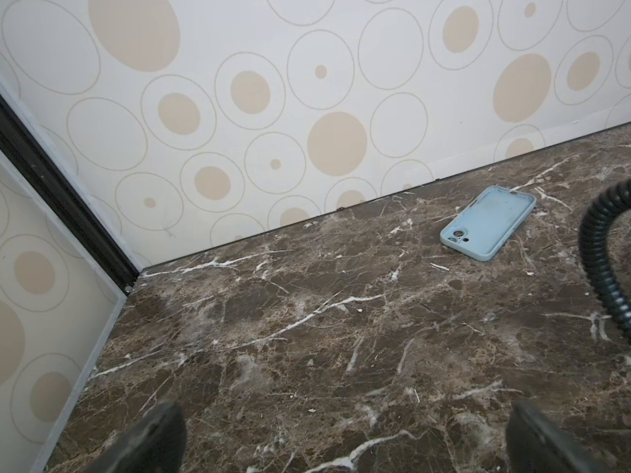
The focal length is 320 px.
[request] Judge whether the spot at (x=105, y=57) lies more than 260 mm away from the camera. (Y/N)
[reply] Y
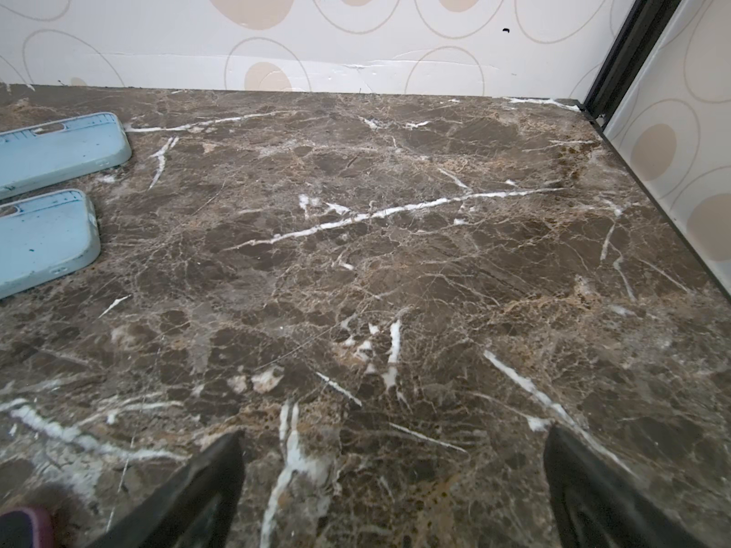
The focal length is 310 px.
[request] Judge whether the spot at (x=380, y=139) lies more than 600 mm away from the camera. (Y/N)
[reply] N
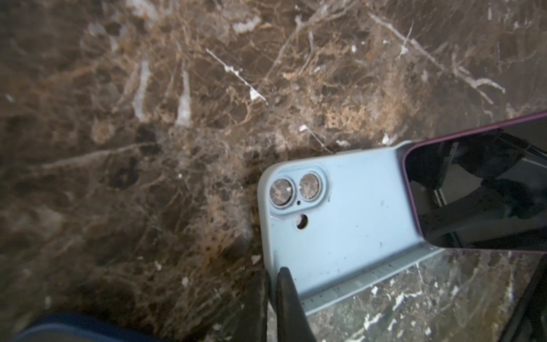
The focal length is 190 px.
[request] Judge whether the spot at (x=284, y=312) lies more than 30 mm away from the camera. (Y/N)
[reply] Y
